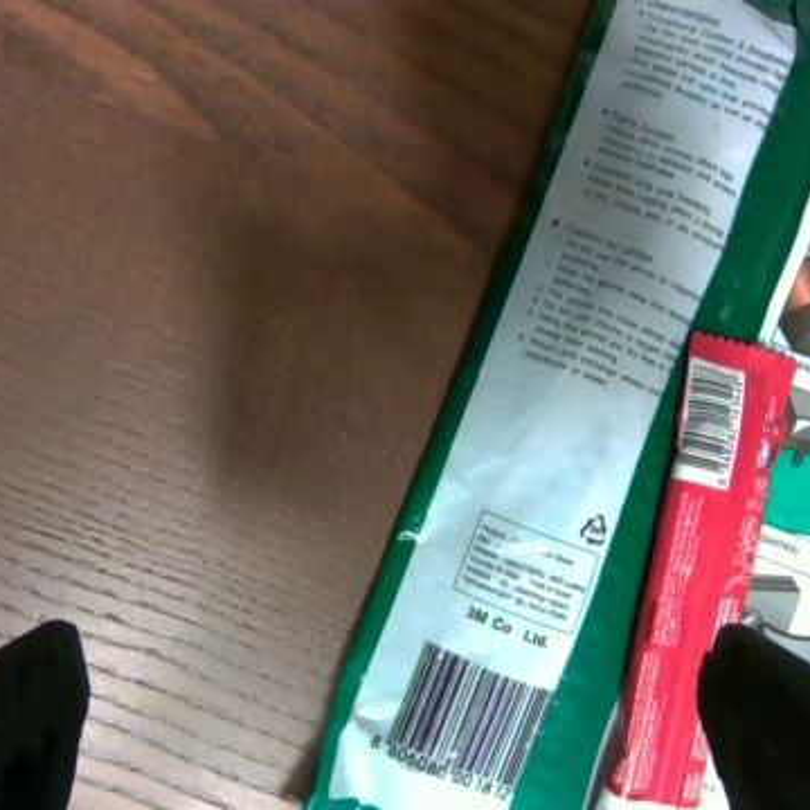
lateral correction for the red snack bag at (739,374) (metres): right: 0.095
which closer to hand, the green pack or the black printed barcode at (469,716): black printed barcode
the red snack bag offset from fingertips along pointing direction (metres): 0.109
